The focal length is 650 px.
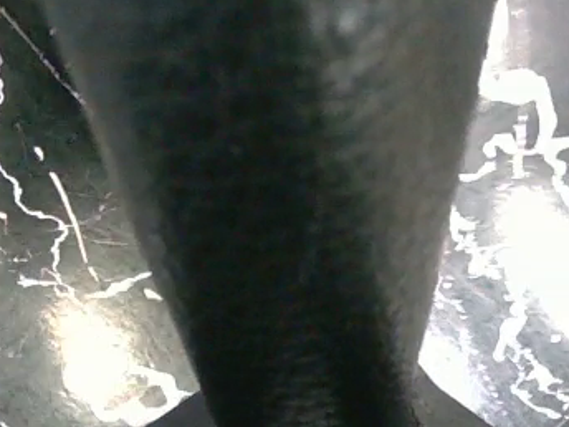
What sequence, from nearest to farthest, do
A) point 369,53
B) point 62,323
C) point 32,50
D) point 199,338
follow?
point 369,53, point 199,338, point 32,50, point 62,323

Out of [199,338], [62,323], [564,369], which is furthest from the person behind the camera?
[564,369]

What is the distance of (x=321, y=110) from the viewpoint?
45 mm

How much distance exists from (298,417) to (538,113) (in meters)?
0.203

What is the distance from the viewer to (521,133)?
9.45 inches

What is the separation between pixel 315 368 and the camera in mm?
65

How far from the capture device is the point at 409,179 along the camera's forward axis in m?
0.053

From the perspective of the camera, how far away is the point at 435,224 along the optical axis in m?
0.061

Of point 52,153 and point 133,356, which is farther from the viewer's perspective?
point 133,356

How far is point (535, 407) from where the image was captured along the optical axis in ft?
0.975

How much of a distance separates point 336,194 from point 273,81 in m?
0.011

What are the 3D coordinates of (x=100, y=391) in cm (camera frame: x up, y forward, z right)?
(-5.8, 21.1, -6.0)

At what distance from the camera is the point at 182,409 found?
0.313 ft

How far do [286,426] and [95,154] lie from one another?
0.133 metres

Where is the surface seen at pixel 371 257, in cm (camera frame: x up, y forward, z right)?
(-0.4, 5.7, 0.8)

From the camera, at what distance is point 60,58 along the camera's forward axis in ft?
0.582

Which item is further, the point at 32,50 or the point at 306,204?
the point at 32,50

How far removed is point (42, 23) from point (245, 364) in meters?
0.138

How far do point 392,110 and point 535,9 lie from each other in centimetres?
20.4

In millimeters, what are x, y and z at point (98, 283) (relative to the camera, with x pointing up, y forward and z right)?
(-22, 200, -56)

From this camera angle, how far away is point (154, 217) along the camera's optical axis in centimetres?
5.5

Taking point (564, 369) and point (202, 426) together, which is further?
point (564, 369)

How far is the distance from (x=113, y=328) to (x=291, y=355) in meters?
0.155
